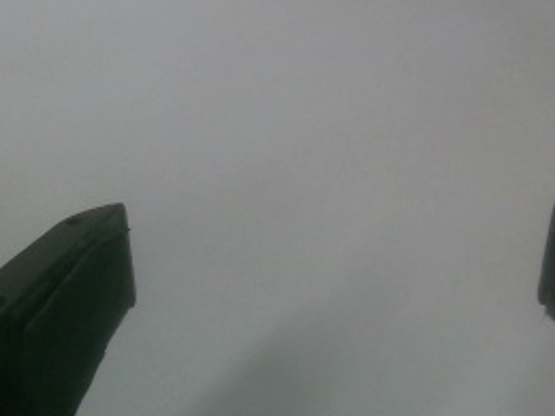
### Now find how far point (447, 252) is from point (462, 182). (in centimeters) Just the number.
4.1

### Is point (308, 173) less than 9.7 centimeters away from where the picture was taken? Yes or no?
No.

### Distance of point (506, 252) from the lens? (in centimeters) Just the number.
17.5

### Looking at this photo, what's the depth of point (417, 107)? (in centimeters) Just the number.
23.3

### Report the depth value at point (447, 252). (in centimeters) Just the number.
17.5

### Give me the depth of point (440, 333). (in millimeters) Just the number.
153

